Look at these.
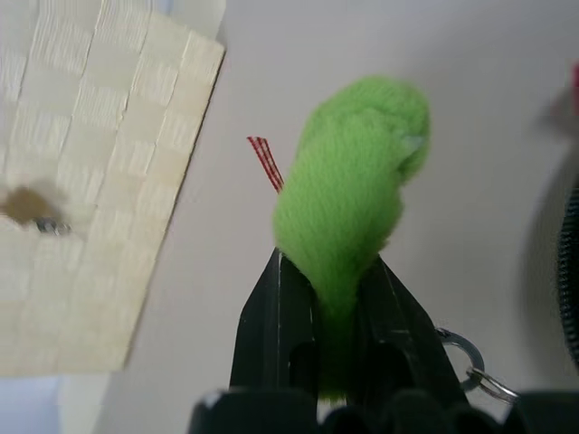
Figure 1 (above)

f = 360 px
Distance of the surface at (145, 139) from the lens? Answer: 0.293 m
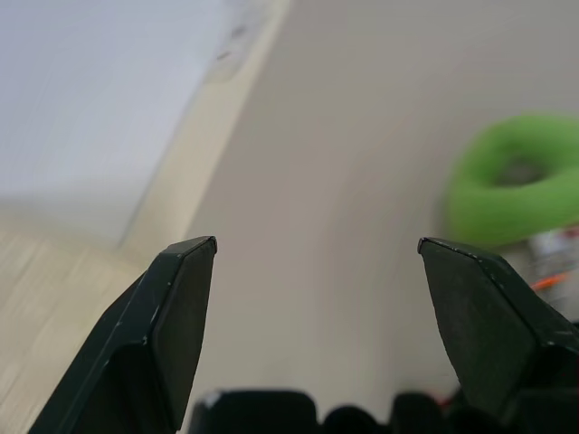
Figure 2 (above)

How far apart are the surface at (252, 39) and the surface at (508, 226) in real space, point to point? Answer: 0.517 m
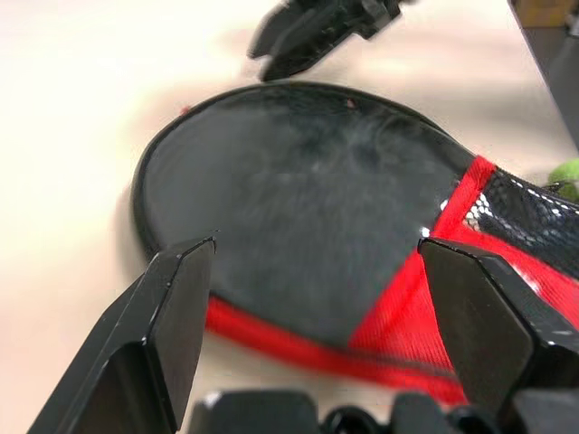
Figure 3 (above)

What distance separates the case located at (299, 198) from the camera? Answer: 0.173 m
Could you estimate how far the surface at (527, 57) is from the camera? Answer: 0.314 m
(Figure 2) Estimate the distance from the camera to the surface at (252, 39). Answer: 0.563 m
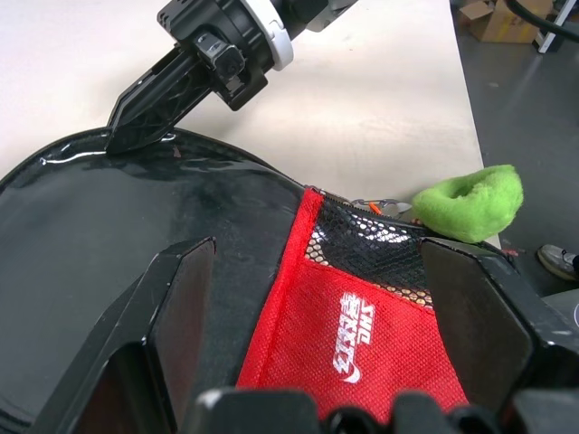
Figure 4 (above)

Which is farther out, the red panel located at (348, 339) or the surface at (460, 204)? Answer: the surface at (460, 204)
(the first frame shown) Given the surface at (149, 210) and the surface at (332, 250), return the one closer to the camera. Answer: the surface at (332, 250)
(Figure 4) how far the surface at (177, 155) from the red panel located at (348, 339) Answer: 0.148 m
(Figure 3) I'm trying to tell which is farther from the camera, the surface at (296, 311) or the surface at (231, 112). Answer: the surface at (231, 112)
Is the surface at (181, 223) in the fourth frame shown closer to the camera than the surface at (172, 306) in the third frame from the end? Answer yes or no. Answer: no
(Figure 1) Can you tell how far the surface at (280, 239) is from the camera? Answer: 0.071 m
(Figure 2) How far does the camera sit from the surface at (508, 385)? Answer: 0.064 m
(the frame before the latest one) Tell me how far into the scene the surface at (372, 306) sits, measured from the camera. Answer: 0.131 m
